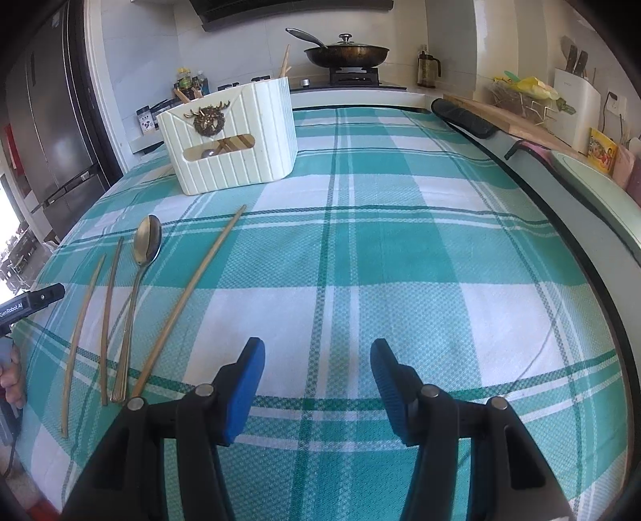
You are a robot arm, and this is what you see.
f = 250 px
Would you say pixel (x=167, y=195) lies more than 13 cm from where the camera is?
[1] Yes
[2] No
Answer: 1
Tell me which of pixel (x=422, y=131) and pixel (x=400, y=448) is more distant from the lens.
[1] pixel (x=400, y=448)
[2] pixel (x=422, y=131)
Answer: 2
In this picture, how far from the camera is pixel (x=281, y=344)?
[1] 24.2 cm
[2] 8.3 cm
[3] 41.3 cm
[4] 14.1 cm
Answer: 4
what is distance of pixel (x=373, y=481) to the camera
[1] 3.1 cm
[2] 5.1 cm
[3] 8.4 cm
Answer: 3
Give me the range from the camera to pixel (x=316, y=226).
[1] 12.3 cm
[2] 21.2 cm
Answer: 2
